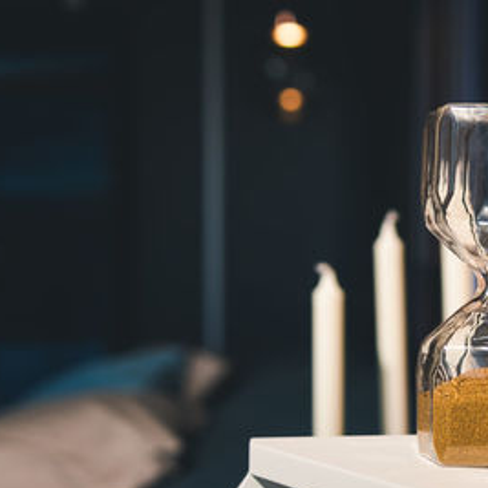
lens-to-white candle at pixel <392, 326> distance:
723 mm
